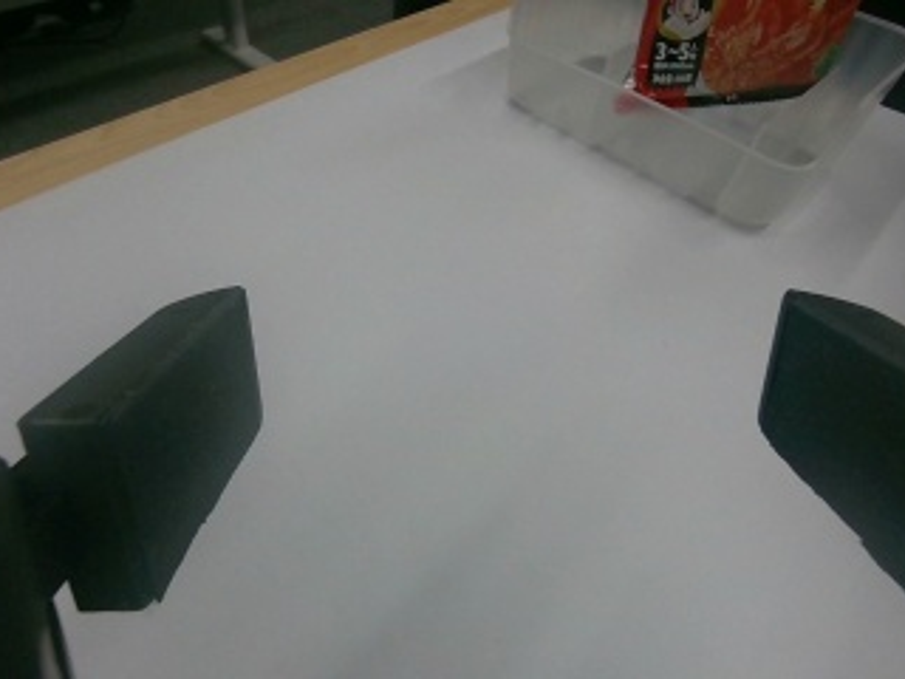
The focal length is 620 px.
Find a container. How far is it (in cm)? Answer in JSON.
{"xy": [739, 157], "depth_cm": 35.7}
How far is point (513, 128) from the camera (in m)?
0.440
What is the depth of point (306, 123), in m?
0.420
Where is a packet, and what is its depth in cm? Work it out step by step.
Pixel: (728, 49)
Edge pixels: (637, 53), (835, 53)
Apparent span = 835 − 637 = 198 px
True span ≈ 13.3 cm
Depth = focal length × true span / apparent span = 620 × 13.3 / 198 = 41.6 cm
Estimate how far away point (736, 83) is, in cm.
40.8
